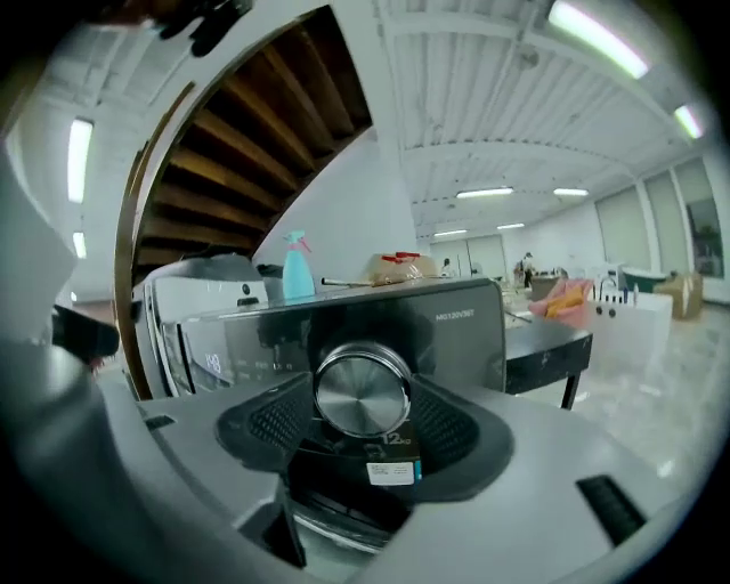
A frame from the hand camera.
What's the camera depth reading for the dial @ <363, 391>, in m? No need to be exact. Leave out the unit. 0.1
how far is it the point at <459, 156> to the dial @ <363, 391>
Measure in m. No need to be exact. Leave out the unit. 3.0
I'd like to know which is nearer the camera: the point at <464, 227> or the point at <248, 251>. point at <248, 251>
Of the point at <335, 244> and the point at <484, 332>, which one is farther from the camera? point at <335, 244>
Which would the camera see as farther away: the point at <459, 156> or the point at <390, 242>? point at <459, 156>
